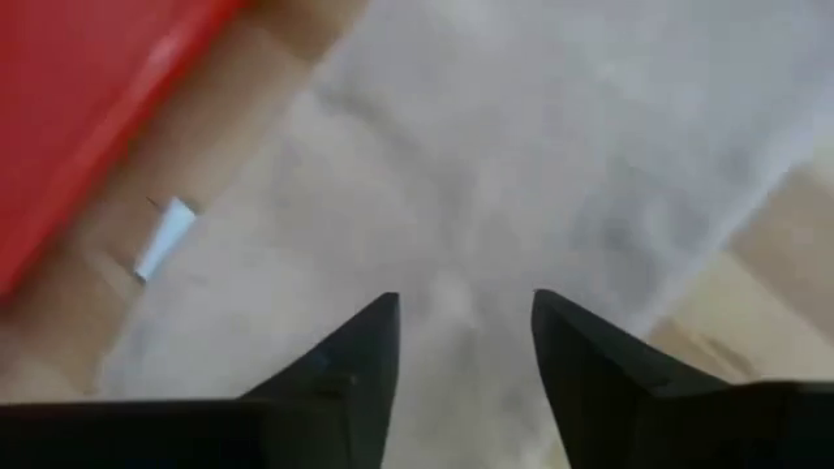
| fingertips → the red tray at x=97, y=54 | 14 cm |
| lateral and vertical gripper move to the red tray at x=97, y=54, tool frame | left: 12 cm; up: 6 cm |
